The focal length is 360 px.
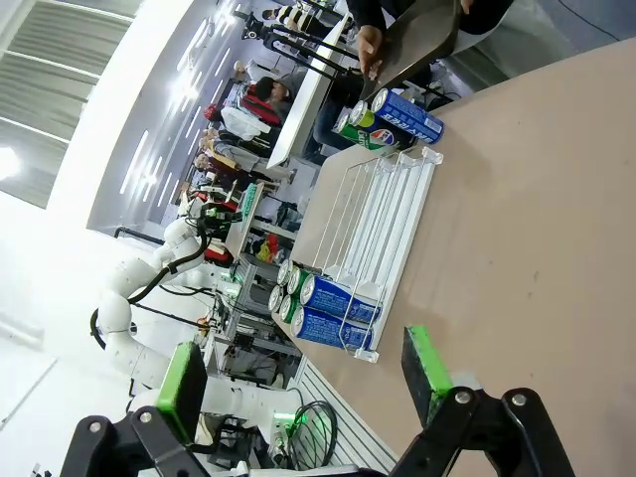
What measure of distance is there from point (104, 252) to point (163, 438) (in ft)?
15.883

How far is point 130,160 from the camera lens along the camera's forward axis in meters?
4.856

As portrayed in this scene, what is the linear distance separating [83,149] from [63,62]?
1569 millimetres

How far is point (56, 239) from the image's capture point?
3810 mm

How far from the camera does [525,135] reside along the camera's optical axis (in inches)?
16.77

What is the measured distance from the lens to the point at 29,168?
376.4 centimetres

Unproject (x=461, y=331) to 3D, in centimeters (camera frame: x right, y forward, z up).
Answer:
(18.3, 43.3, -10.6)

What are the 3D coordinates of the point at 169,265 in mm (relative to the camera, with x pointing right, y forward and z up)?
(-530, 1187, -57)

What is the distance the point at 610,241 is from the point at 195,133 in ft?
25.612

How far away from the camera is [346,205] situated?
3.040ft

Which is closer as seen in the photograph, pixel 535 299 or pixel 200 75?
pixel 535 299

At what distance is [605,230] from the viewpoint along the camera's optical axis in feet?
0.926

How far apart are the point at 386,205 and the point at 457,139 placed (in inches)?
8.27

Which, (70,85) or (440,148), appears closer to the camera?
(440,148)

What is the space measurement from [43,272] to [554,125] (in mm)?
5224

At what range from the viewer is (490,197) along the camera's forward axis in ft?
1.513

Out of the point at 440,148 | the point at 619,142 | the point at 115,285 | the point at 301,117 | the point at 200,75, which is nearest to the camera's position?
the point at 619,142

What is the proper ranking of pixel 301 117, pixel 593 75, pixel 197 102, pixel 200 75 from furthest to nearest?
pixel 197 102, pixel 200 75, pixel 301 117, pixel 593 75

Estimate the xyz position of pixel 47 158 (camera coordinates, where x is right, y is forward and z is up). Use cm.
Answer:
(-379.0, 385.1, 126.5)

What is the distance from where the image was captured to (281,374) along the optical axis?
3552 millimetres

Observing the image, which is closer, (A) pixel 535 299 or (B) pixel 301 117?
(A) pixel 535 299

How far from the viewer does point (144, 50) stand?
4.030 meters

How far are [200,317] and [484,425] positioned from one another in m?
3.888
